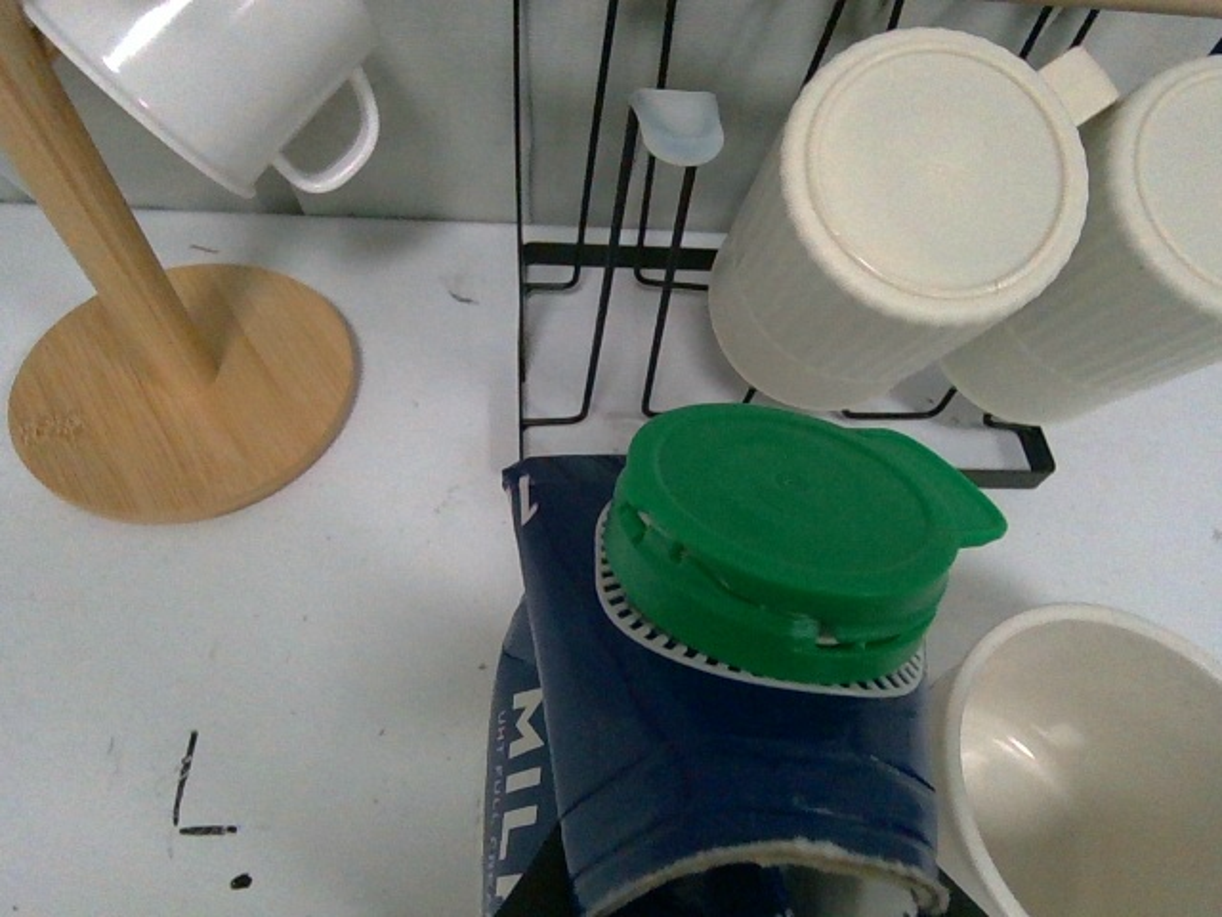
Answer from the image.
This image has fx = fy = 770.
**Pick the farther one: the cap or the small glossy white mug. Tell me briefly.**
the small glossy white mug

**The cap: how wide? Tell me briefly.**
Best guess: 1.3 inches.

